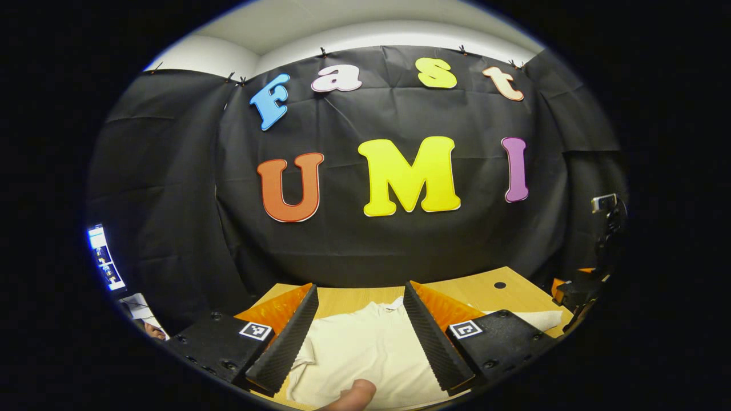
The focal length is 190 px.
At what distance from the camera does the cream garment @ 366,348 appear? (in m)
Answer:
Relative to the camera, the cream garment @ 366,348 sits at a depth of 0.322 m.
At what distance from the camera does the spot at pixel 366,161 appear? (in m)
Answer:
Relative to the camera, the spot at pixel 366,161 sits at a depth of 0.631 m.
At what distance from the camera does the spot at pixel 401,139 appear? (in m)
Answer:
Relative to the camera, the spot at pixel 401,139 sits at a depth of 0.604 m.
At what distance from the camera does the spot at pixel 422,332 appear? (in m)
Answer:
Relative to the camera, the spot at pixel 422,332 sits at a depth of 0.085 m.
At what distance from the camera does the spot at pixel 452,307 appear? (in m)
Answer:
Relative to the camera, the spot at pixel 452,307 sits at a depth of 0.092 m.
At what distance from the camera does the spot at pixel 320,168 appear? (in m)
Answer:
Relative to the camera, the spot at pixel 320,168 sits at a depth of 0.660 m.
